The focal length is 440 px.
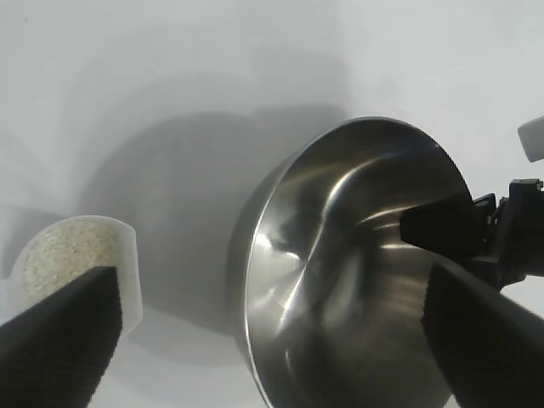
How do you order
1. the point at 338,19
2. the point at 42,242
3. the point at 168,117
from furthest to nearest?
the point at 338,19
the point at 168,117
the point at 42,242

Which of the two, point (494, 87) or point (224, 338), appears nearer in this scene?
point (224, 338)

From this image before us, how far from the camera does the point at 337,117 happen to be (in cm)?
41.9

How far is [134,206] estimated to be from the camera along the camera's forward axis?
327 mm

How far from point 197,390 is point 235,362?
3.5 cm

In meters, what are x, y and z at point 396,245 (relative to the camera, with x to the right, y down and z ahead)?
(0.097, 0.043, 0.357)

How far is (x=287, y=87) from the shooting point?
0.40m

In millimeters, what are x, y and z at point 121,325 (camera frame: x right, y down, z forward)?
(-45, 38, 127)

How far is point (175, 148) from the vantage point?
13.57 inches

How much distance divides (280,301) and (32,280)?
177mm

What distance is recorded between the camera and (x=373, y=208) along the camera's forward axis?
1.173ft

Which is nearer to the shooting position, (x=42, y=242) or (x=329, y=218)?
(x=42, y=242)

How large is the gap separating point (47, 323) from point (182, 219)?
0.26m

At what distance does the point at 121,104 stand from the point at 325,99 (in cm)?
18.4

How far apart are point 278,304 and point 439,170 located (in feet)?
0.53

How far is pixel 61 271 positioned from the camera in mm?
272

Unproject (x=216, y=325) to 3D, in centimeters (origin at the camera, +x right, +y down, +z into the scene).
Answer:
(-4.9, 10.6, 35.2)

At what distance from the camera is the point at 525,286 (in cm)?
49.7

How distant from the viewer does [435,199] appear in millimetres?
330

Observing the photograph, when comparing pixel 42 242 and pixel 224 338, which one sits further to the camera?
pixel 224 338

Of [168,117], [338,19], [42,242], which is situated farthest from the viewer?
[338,19]

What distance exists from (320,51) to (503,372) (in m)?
0.37

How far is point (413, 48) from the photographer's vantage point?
47.2 centimetres
